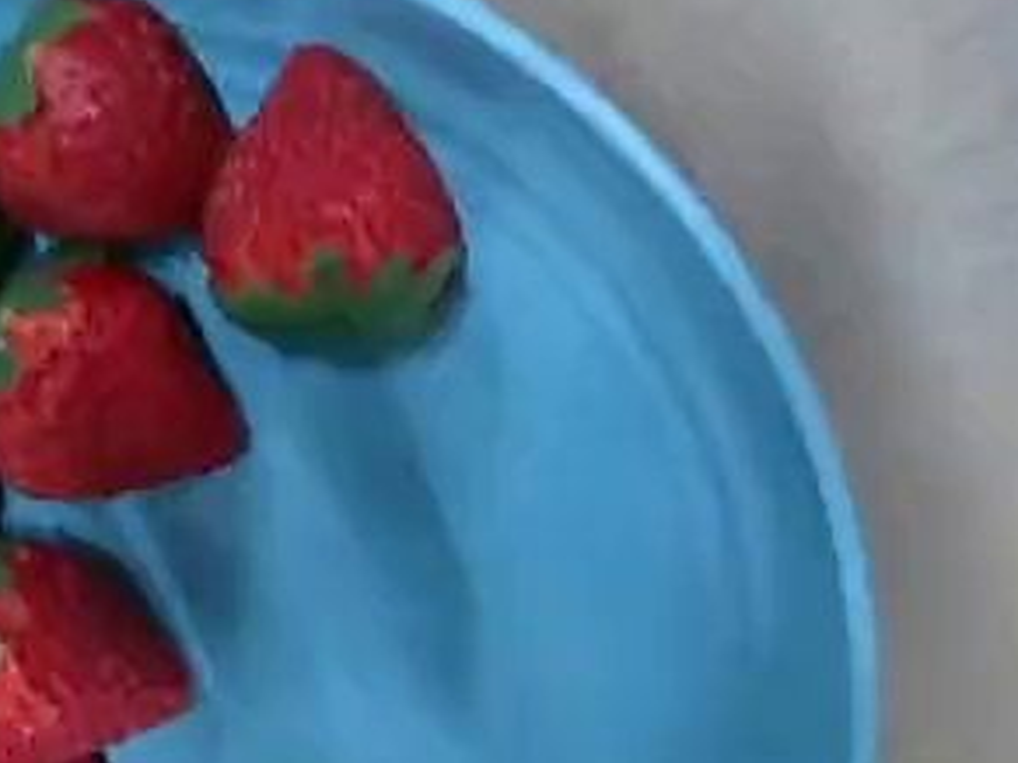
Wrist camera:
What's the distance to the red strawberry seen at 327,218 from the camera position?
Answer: roughly 0.155m
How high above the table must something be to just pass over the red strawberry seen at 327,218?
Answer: roughly 0.031m
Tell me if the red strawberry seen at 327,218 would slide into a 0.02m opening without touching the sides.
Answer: no
